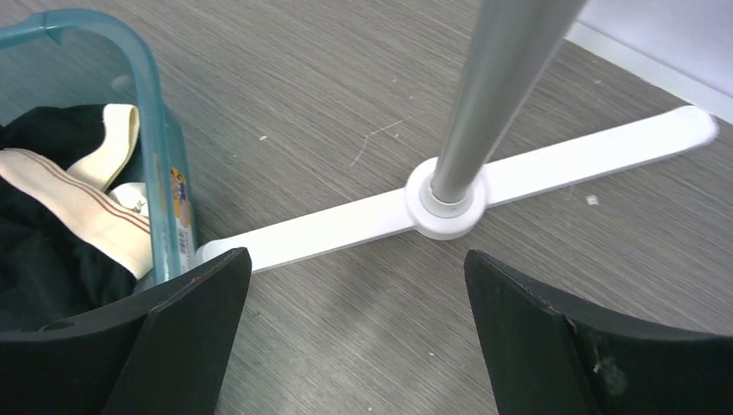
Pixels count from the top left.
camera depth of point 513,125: 12 inches.
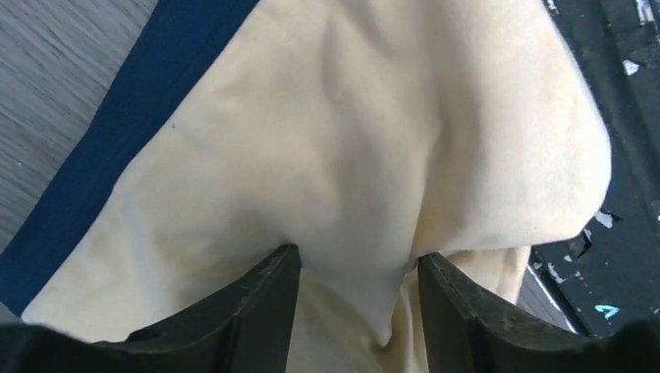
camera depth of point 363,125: 5 inches.
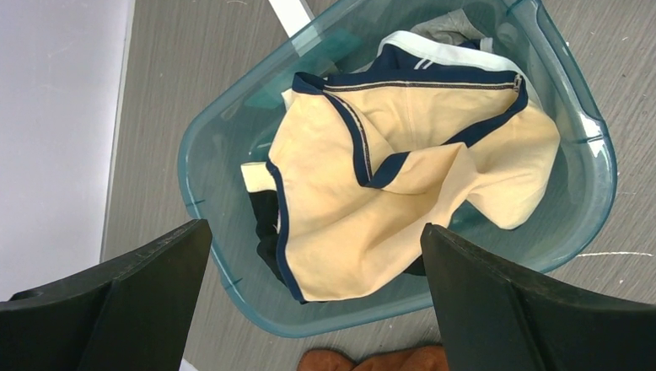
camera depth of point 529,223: 11 inches.
